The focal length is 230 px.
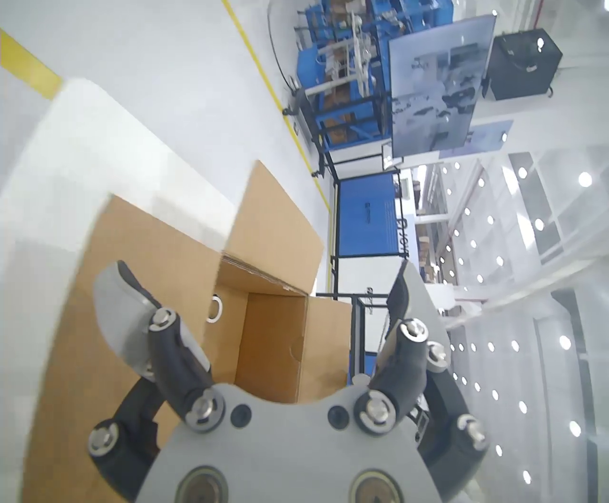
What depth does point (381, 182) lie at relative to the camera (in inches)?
144.89

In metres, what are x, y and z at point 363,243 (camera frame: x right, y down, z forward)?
(1.101, -0.186, 3.458)

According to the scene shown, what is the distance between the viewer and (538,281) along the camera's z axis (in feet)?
10.59

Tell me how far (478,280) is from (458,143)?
3.39m

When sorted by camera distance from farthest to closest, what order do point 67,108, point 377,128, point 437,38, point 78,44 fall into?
point 377,128
point 437,38
point 78,44
point 67,108

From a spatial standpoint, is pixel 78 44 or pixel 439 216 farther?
pixel 439 216

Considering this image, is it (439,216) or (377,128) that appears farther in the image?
(439,216)

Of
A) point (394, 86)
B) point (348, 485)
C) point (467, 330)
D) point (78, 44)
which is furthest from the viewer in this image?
point (467, 330)

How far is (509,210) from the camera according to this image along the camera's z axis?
3.78 m

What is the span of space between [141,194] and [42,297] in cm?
17.4

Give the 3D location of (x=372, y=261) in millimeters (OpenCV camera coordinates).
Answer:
(1189, 84, 3317)

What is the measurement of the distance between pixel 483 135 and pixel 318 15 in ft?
9.00

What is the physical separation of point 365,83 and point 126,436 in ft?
10.53

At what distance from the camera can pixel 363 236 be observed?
11.479 feet

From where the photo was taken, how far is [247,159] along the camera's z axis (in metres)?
1.68

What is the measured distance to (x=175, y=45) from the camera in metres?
1.13

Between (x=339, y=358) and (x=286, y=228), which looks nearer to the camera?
(x=286, y=228)

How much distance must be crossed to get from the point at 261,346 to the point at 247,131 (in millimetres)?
1667

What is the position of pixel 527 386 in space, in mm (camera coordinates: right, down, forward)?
(4066, 2238, 3537)

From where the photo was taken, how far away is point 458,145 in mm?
2497

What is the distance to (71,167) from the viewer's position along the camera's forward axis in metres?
0.24

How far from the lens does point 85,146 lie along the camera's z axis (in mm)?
257

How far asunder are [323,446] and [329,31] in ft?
13.45
